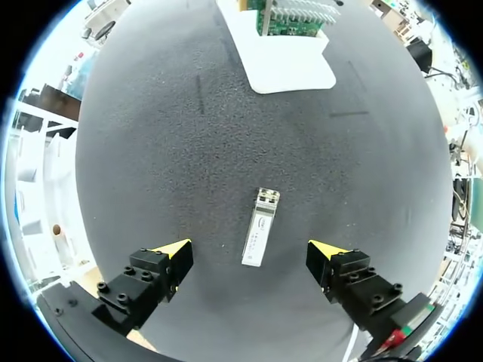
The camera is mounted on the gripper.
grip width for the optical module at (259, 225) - 1.4cm
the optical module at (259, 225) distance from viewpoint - 10.5cm
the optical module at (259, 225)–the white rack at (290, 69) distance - 13.2cm
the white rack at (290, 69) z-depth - 10.8cm
